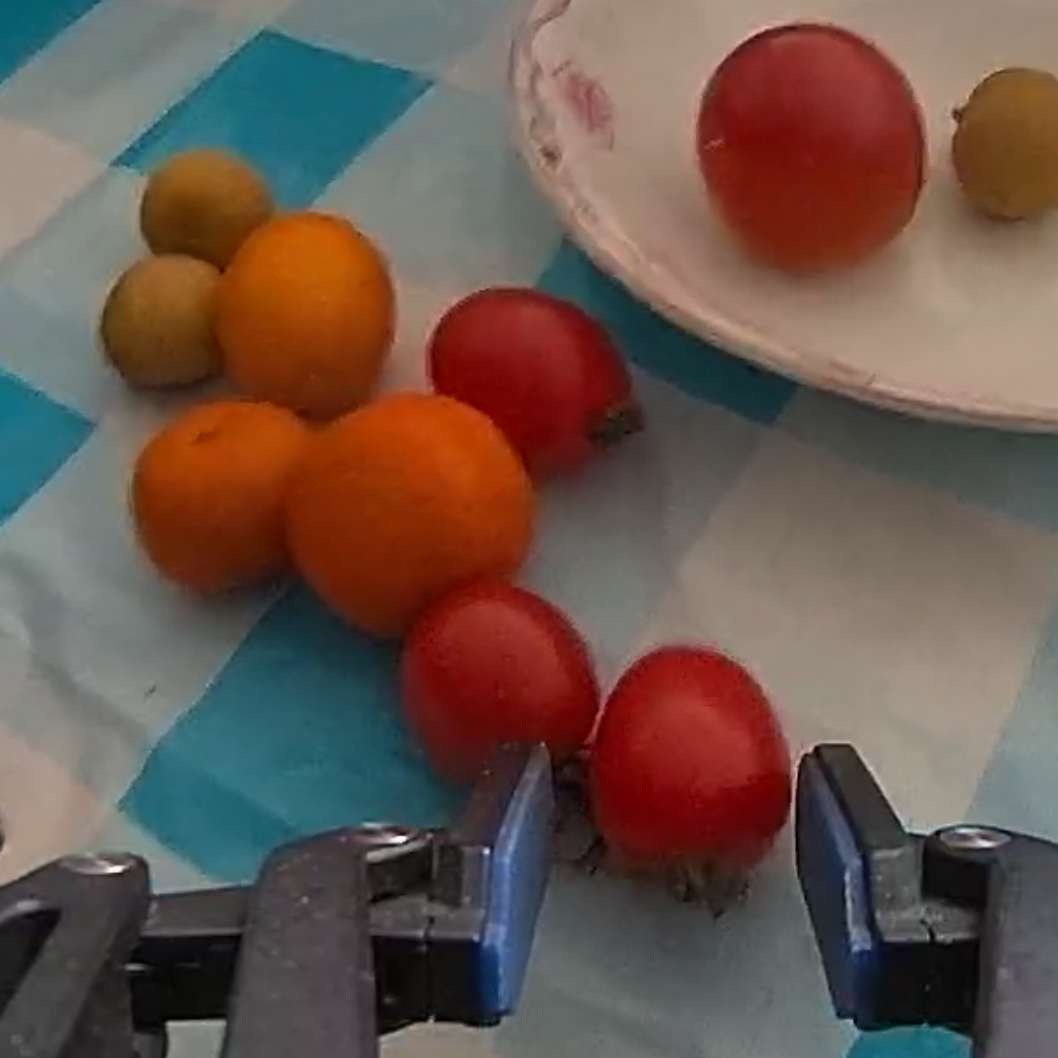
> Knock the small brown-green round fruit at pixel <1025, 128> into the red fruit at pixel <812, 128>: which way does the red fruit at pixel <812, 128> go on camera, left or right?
Left
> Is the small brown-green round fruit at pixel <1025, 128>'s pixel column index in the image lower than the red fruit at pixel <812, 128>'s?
No
